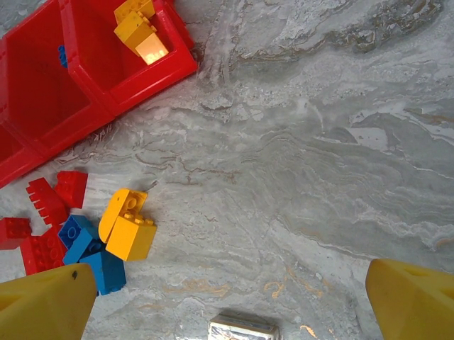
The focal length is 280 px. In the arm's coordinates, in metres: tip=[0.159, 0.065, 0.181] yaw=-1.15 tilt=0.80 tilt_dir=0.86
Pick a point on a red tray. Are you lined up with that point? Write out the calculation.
Red tray: pixel (153, 75)
Spot straight below the gripper: (307, 255)
Offset right in the image ≈ -0.142 m
Offset up in the image ≈ 0.194 m
Image right, in the arm's axes = (cos(yaw), sin(yaw)) = (cos(-1.15), sin(-1.15)) = (0.408, -0.913)
Image up, in the arm's axes = (-sin(yaw), cos(yaw)) = (0.913, 0.408)
Move = offset right · image right + offset up · image up = -0.142 · (0.408, -0.913) + 0.194 · (0.913, 0.408) = (0.119, 0.209) m
Goal = tip + move = (0.159, 0.065) + (0.119, 0.209) = (0.278, 0.274) m
Length of the move = √(0.119² + 0.209²) = 0.241 m
Lined up (within 0.02 m)? 0.241 ≥ 0.02, so no
